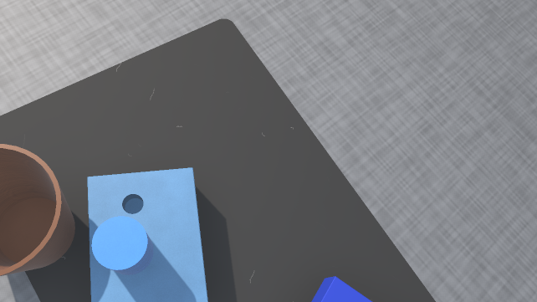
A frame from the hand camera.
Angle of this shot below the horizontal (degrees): 65
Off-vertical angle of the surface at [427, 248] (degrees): 90
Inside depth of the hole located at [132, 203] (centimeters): 1.2
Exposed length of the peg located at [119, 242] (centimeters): 4.3
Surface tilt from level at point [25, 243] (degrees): 0
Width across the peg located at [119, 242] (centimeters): 3.4
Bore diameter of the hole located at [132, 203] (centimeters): 1.6
